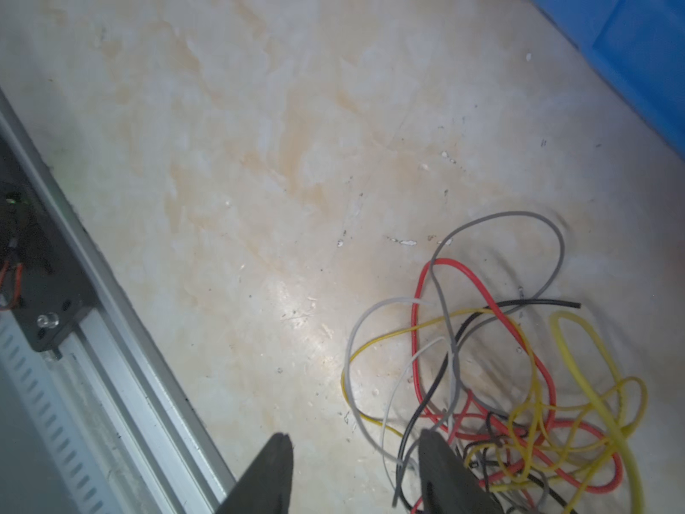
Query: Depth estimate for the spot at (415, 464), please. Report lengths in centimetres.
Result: Around 16.9 centimetres
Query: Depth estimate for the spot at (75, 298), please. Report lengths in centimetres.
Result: Around 23.2 centimetres
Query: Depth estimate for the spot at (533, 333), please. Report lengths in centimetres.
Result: Around 15.3 centimetres
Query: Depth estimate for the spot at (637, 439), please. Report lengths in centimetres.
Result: Around 13.7 centimetres
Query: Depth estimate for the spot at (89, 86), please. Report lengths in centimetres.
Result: Around 25.1 centimetres
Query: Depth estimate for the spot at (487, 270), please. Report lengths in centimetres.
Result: Around 16.1 centimetres
